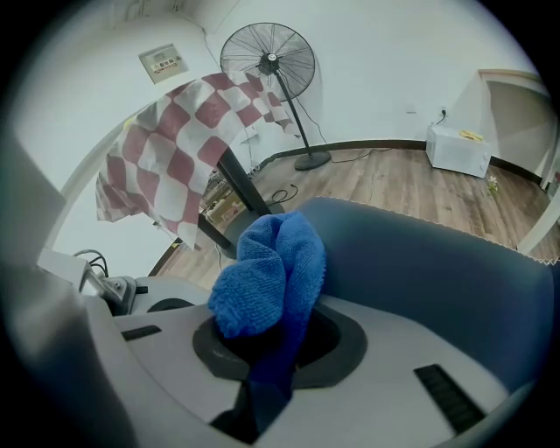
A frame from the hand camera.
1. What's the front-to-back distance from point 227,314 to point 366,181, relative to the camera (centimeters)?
75.8 centimeters
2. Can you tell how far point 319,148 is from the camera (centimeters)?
145.3 centimeters
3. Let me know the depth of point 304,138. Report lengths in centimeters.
124.8 centimeters
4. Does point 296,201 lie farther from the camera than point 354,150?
no
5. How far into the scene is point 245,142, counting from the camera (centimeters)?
166.4 centimeters
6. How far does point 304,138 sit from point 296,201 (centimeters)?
78.8 centimeters
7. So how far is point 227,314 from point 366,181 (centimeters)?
103.0 centimeters
